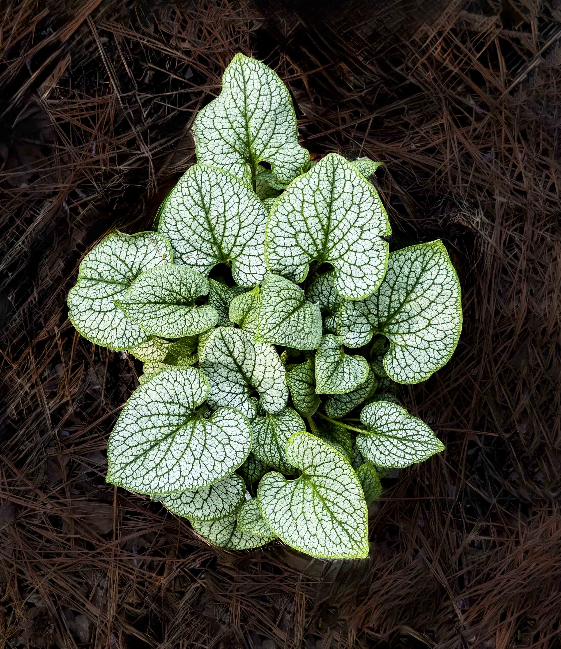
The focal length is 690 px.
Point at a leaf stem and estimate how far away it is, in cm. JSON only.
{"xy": [341, 424], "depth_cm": 61.8}
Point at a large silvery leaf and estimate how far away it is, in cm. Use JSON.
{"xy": [330, 228], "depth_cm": 54.2}
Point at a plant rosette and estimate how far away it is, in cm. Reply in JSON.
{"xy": [267, 334], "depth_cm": 52.9}
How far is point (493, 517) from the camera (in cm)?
69.8
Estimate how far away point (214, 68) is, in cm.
69.6
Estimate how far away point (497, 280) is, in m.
0.680
